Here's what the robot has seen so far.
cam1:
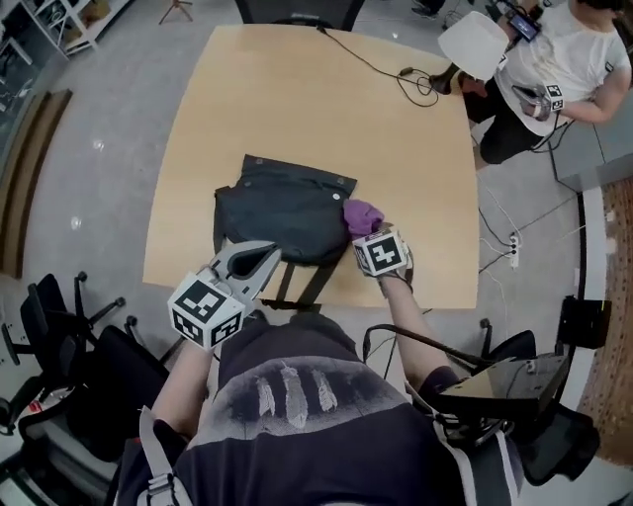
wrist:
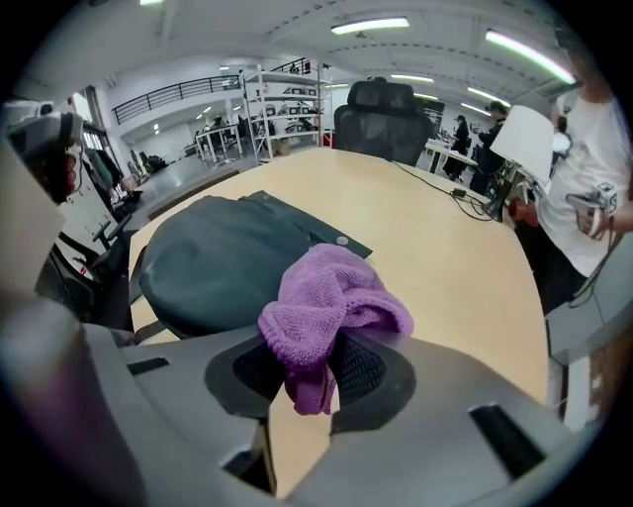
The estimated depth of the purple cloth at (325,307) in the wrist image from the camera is 8.4 cm.
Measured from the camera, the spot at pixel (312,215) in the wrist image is 30.0 cm away.
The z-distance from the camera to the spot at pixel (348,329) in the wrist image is 8.3 cm.
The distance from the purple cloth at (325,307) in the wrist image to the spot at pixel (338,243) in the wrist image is 14.8 cm.
